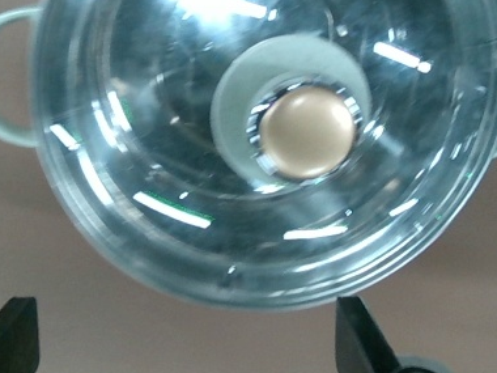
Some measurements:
I'm wondering whether the knob at (308,132) is less wide than 2 centimetres.
[a] No
[b] Yes
Answer: [a]
what is distance of the knob at (308,132) to the camera
[a] 14.0 centimetres
[b] 27.8 centimetres
[c] 9.9 centimetres
[d] 19.7 centimetres
Answer: [d]
